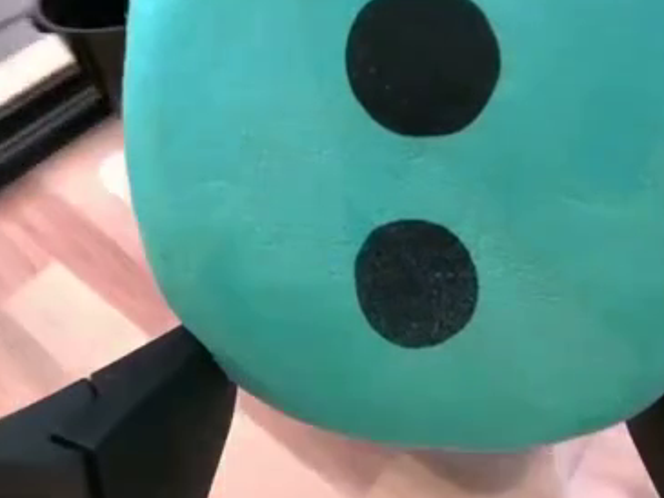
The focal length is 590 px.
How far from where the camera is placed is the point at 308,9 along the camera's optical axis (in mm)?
64

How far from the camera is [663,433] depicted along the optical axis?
0.09 meters

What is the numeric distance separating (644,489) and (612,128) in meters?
0.26

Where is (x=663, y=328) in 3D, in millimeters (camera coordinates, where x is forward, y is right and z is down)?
(69, 40, 10)

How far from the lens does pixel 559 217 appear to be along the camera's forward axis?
0.07m

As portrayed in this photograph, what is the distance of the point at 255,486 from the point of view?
0.971 ft

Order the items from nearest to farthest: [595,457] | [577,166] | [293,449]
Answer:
[577,166] → [595,457] → [293,449]

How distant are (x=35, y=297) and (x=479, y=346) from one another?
0.39 metres

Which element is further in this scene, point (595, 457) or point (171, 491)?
point (595, 457)

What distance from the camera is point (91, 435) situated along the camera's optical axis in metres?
0.06

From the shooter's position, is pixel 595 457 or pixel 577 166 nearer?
pixel 577 166

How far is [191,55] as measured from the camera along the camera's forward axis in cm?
6.8

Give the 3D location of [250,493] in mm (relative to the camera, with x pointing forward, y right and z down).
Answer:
(294, -39, 119)

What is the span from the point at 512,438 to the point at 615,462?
0.23 m

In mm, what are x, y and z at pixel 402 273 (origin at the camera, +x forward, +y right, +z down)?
(73, 9, 3)

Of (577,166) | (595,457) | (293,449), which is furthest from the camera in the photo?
(293,449)

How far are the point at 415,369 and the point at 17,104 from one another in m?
0.53

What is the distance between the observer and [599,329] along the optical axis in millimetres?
71

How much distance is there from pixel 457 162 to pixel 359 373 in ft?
0.10

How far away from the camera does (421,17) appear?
0.06 m

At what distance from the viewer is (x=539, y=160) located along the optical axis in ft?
0.21
